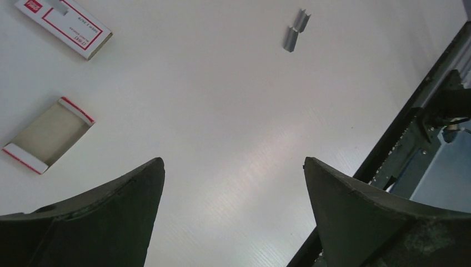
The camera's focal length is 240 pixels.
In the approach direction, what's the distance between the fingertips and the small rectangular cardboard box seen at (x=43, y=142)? 6.0 cm
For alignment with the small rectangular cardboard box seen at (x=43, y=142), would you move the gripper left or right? left
